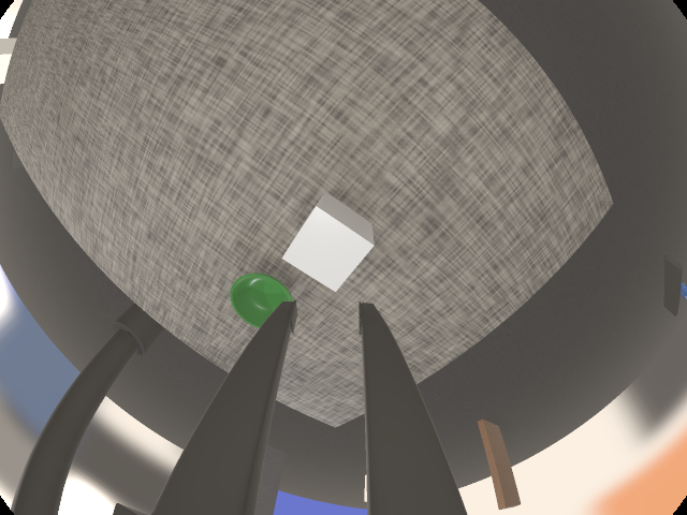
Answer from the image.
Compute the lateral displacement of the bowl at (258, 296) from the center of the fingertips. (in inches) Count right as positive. -3.9
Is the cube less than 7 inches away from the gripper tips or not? yep
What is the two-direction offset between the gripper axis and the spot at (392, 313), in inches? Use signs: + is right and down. 2.6, 4.7
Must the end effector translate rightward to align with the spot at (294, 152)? nope
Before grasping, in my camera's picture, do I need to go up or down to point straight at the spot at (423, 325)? down
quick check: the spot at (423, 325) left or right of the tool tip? right
